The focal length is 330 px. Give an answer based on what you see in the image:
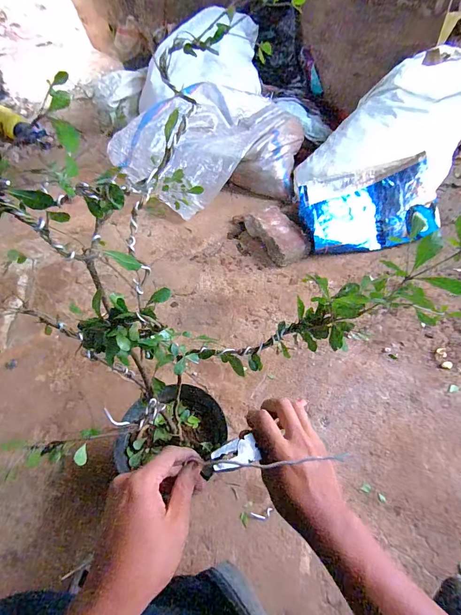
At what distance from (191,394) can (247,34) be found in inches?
53.33

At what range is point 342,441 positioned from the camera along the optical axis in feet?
2.041

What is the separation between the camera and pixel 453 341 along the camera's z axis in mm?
753

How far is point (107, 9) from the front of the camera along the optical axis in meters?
2.101

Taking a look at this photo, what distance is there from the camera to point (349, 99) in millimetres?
1281

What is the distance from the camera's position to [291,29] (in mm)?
1274

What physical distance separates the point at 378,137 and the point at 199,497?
1.014 metres

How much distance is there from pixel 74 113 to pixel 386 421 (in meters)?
1.898

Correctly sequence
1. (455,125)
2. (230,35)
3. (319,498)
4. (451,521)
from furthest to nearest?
(230,35)
(455,125)
(451,521)
(319,498)

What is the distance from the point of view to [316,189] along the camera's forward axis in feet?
3.136

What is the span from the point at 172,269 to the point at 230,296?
19.4 centimetres

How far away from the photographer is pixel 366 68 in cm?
119.3

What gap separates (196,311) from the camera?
0.850m

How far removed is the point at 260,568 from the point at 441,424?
415 millimetres

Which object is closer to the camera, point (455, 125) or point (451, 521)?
point (451, 521)

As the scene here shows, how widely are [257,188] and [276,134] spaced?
0.554ft

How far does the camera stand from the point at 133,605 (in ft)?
0.846

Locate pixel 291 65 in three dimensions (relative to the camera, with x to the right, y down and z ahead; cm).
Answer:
(24.6, -97.6, 134.8)

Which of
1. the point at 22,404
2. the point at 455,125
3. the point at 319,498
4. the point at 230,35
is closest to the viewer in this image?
the point at 319,498

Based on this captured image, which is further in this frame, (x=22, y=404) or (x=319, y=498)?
(x=22, y=404)

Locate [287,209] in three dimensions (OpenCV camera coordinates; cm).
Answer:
(18.7, -32.3, 109.5)

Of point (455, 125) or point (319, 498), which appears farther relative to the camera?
point (455, 125)

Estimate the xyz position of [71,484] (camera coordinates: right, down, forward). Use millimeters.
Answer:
(-283, 315, 594)
